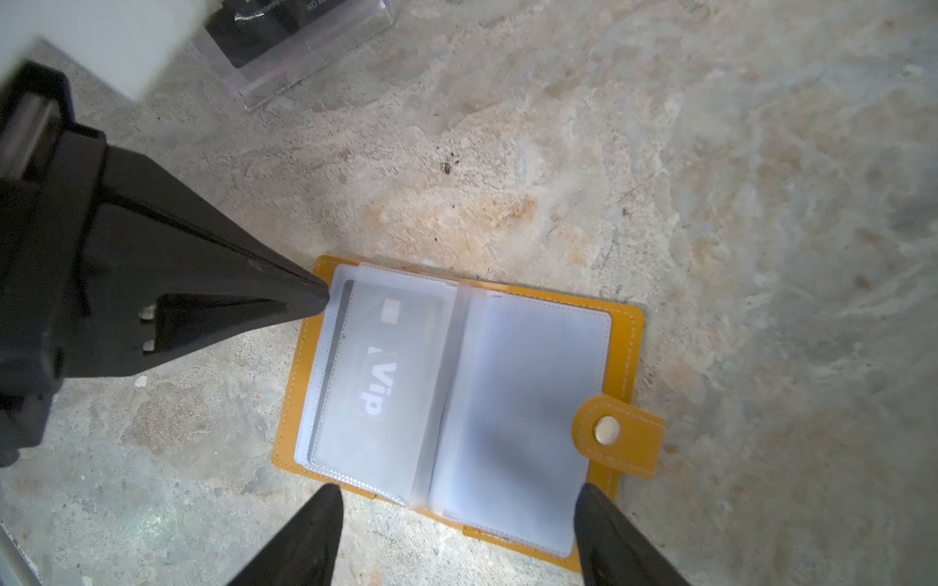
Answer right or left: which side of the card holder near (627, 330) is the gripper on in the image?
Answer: left
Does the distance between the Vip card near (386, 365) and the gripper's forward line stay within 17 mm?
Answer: nope
